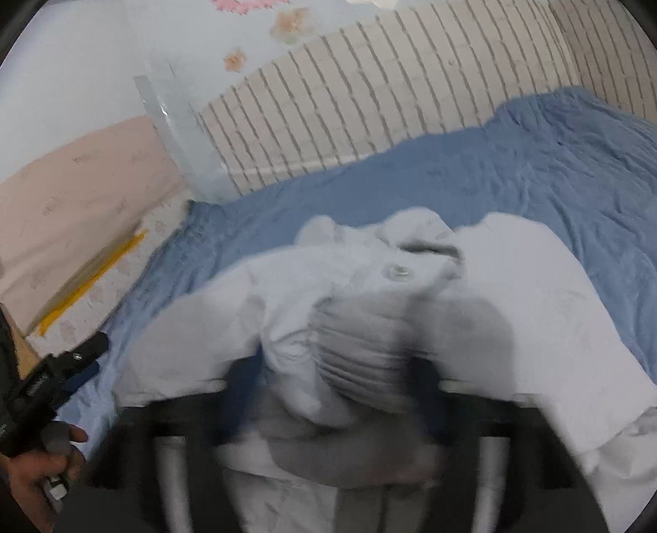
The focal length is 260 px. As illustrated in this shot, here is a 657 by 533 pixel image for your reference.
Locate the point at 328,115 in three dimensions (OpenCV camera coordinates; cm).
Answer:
(0.1, -67.6, 103.5)

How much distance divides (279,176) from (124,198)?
81.0 centimetres

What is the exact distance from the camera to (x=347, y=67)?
880 millimetres

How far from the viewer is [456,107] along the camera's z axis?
85.9 centimetres

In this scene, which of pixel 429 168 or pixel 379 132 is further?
pixel 379 132

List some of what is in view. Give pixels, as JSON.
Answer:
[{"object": "snap button", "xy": [398, 270]}, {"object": "jacket", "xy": [360, 350]}]

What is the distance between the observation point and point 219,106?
110.4 centimetres

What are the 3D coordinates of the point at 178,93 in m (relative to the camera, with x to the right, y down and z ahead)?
(-0.854, -0.988, 1.068)

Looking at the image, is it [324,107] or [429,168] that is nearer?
[429,168]

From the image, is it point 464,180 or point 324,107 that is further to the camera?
point 324,107

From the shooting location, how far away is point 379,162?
887mm

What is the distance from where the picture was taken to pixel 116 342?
53.0cm

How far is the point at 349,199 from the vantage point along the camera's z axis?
66.9 centimetres

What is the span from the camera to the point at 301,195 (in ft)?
3.052

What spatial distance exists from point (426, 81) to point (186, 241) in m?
1.292

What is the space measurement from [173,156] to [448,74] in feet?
4.851

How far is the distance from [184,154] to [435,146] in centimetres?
134.9

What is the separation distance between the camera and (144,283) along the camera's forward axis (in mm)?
873
